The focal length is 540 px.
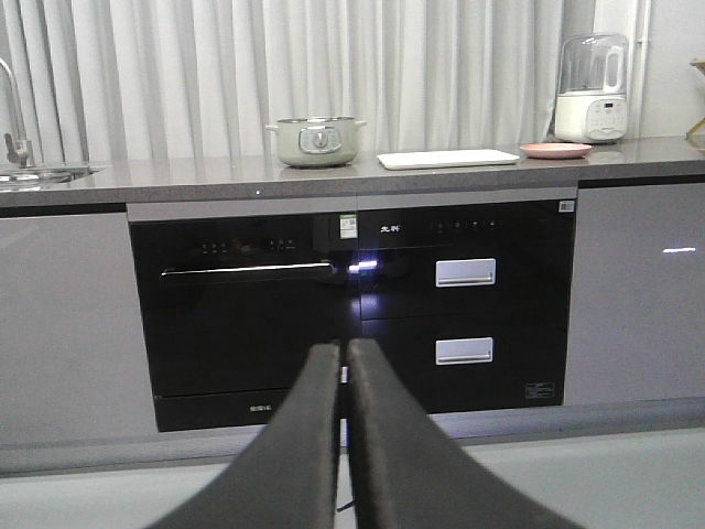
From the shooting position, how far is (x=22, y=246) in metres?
1.385

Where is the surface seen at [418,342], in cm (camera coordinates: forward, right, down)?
(154.2, 23.0, 27.9)

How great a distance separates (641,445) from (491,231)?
811 mm

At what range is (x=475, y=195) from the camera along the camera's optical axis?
1429 millimetres

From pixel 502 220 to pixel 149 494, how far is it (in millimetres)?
1196

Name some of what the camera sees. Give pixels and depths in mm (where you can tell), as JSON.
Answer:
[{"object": "plate", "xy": [555, 149], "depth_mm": 1605}, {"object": "counter", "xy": [198, 172]}, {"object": "tray", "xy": [448, 159], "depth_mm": 1600}, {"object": "lidded pot", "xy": [318, 142], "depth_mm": 1522}]

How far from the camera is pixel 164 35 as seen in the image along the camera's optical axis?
1.870 m

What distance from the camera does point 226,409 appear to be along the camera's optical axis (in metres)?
1.554

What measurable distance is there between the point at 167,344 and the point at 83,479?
470 mm

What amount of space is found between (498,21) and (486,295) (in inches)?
40.21

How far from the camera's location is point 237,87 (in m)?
1.918

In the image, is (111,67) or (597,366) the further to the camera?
(111,67)

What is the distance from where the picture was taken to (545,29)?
192.1 cm

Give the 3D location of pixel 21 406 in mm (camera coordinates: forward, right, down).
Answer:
(1509, -862, 444)

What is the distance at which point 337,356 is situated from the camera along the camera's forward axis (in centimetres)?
10.8

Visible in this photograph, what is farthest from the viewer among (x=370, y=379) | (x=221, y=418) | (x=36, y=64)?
(x=36, y=64)

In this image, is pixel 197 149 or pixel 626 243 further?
pixel 197 149

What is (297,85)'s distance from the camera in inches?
76.91
